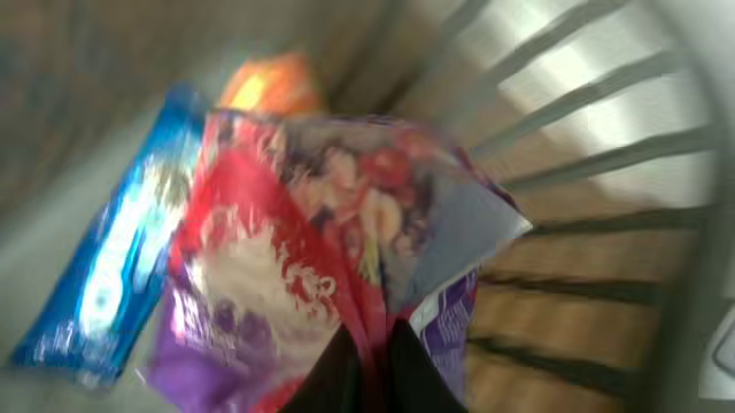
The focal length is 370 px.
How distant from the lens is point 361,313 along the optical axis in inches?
3.28

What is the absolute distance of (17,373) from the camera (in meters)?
0.250

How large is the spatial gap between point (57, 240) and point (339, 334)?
28.9 cm

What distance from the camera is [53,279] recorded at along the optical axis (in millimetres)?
265

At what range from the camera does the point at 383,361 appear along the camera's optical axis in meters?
0.080

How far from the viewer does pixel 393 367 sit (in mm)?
69

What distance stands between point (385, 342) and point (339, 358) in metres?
0.015

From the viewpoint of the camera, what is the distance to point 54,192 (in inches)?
10.46

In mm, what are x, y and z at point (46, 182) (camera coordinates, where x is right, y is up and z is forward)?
(-224, 17, 255)

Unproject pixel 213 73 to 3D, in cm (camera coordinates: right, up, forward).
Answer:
(-13.1, 11.1, 30.7)

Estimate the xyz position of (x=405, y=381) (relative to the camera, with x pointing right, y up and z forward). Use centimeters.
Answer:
(0.6, -2.9, 6.3)

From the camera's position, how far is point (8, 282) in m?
0.253

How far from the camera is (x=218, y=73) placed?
30.9cm

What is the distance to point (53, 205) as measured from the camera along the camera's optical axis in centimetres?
26.7
